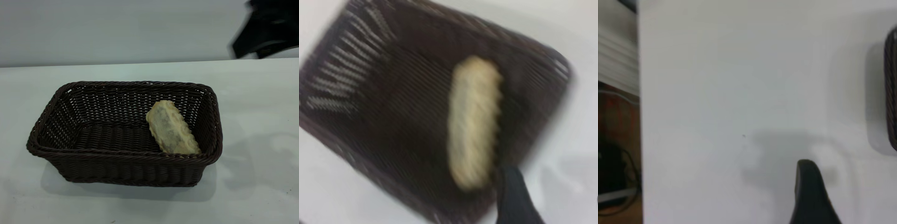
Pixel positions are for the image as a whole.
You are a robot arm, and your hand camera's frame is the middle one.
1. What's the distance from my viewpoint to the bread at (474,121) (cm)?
30
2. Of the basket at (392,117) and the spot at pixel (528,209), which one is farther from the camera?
basket at (392,117)
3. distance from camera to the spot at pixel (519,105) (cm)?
35
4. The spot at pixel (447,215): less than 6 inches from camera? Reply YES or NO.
NO
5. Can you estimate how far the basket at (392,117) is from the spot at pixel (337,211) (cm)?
16
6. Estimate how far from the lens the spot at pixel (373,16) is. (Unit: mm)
378
